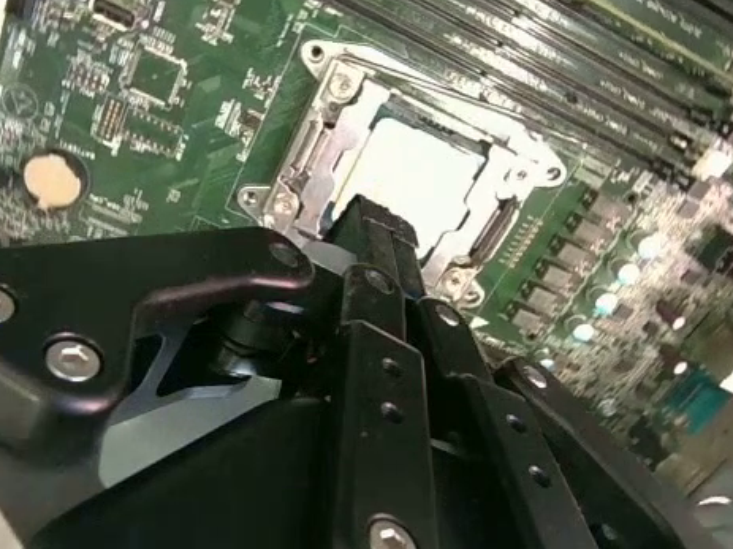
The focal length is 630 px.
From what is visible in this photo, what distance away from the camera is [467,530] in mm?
82

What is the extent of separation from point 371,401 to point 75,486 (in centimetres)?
3.8

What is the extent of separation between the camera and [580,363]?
27.1 centimetres

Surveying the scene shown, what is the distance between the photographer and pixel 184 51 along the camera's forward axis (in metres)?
0.206

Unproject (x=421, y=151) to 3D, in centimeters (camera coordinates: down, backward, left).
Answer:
(-4.2, -21.7, -1.9)

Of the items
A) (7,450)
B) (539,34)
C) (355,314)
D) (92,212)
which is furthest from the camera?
(92,212)

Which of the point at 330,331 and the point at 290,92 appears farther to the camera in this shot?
the point at 290,92

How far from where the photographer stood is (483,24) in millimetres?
205

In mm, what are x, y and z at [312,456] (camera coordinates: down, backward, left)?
(23, -80, 7)

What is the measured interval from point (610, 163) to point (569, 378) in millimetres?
95

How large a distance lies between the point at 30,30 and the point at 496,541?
0.687 ft

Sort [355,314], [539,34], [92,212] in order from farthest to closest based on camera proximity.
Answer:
[92,212]
[539,34]
[355,314]

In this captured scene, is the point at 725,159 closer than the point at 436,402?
No

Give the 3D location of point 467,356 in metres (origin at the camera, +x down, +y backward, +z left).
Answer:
(0.015, -0.120, -0.019)

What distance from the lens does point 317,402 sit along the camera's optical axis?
9.0 cm

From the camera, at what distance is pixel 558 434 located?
11.1cm

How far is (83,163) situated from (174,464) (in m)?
0.183

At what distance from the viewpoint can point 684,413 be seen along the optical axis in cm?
27.7

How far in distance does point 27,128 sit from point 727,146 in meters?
0.240

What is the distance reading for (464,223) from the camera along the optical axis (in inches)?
9.14

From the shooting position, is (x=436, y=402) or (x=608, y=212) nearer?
(x=436, y=402)

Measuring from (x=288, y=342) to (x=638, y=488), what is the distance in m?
0.064

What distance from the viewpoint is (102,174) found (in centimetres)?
22.3
